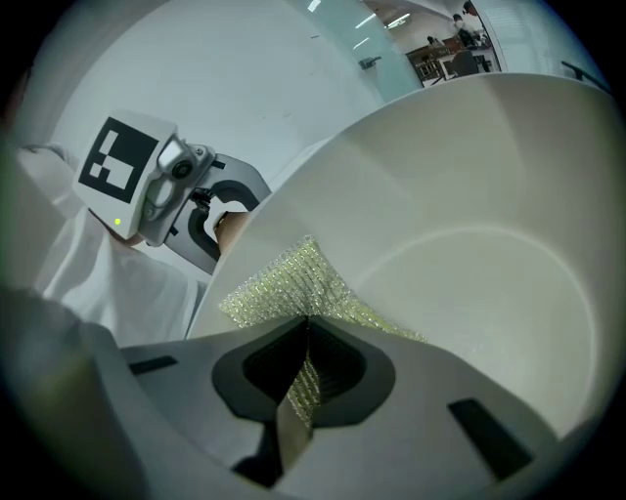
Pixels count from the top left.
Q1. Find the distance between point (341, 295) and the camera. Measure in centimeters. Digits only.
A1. 11.5

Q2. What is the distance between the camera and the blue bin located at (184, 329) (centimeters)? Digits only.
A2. No blue bin in this image.

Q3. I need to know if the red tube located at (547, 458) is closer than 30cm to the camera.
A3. Not visible.

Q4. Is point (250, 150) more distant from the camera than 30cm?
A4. Yes.

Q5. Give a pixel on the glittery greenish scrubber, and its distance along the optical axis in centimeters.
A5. (283, 278), 11.8cm

